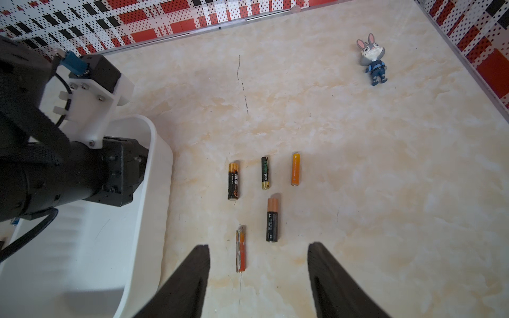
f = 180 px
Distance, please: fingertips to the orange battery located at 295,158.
17.5 cm
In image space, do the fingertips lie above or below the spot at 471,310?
above
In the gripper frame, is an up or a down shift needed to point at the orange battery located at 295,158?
down
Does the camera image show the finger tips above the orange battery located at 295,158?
no
